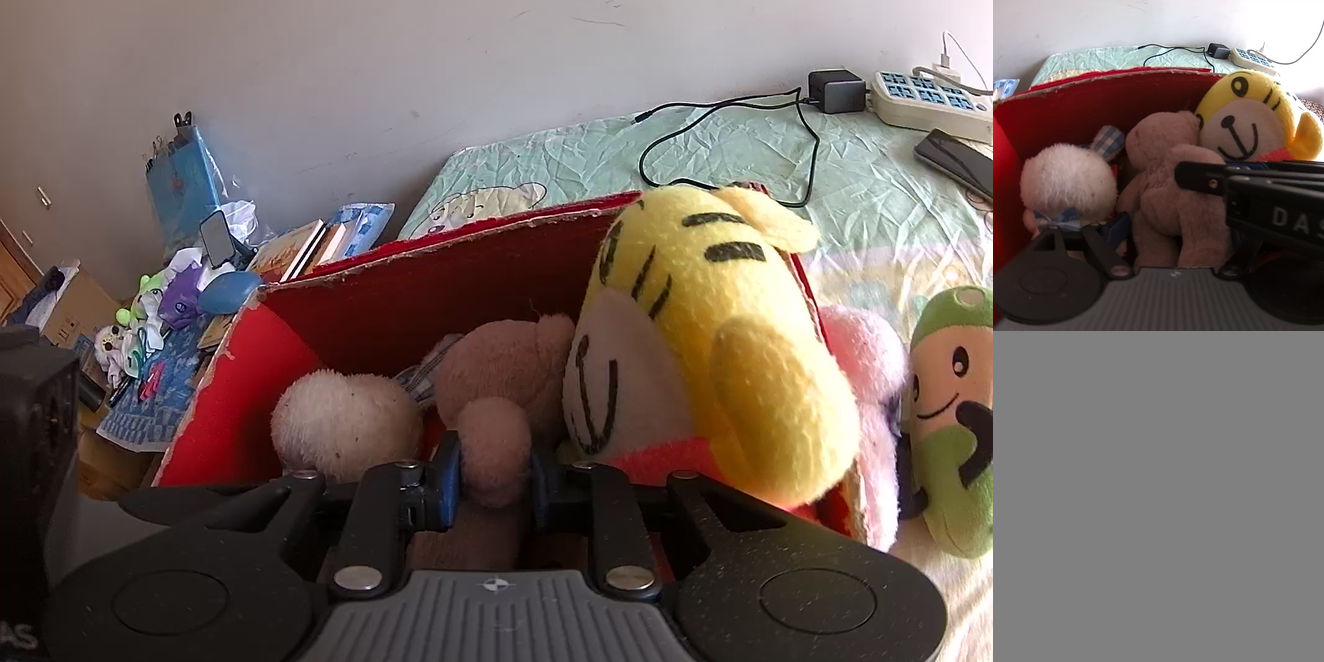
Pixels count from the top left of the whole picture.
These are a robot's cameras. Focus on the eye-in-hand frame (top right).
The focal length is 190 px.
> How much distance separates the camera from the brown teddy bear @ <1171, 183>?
About 131 millimetres
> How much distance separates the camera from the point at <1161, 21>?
About 439 millimetres
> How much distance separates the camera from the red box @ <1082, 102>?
About 167 millimetres
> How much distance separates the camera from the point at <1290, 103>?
About 118 millimetres
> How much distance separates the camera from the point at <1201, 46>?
About 534 millimetres
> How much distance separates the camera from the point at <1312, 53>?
About 556 millimetres
